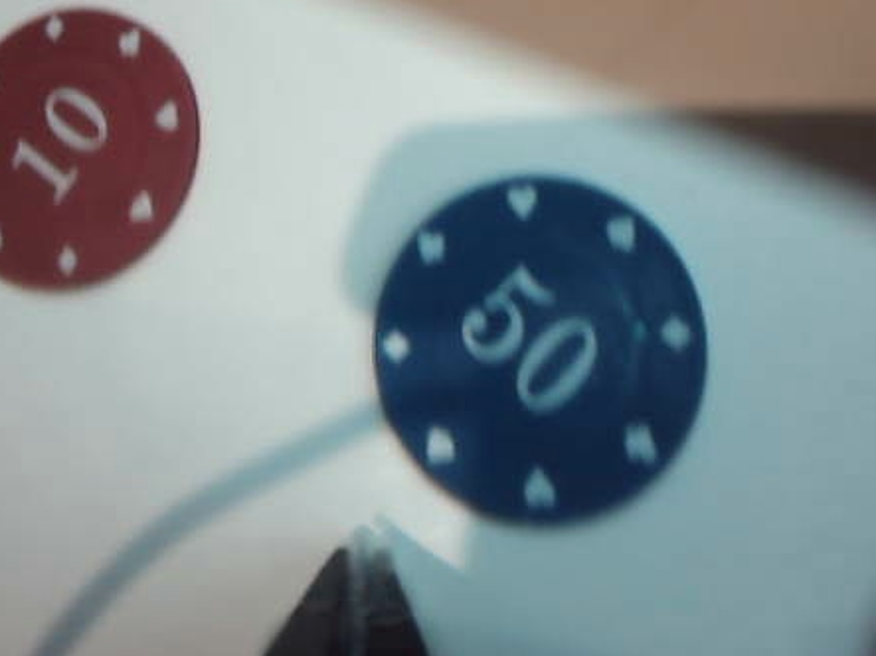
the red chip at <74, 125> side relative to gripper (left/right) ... left
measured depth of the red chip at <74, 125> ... 125 mm
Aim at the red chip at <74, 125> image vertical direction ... up
